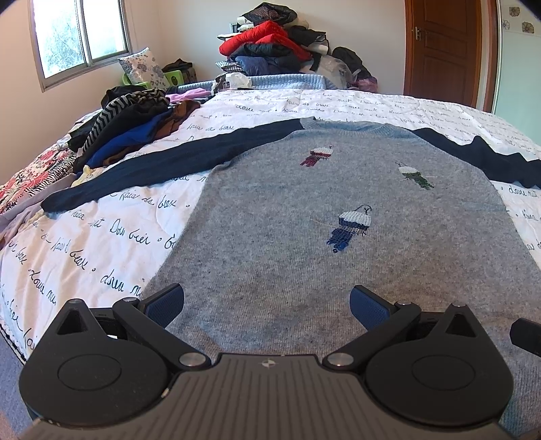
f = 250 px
**Give me the depth of the small grey sweater at (304, 209).**
About 27.5 cm.

**Report the depth value at the spot at (348, 355).**
6.2 cm, roughly.

**Determine whether the red jacket at (259, 33) is positioned at a distance of less than 100 cm from the camera. True or false?**
False.

**For this image, determine the depth of the spot at (161, 346).**
Around 6.4 cm.

**How much farther away does the spot at (469, 248) sit than the spot at (454, 358)?**
Something like 15.2 cm.

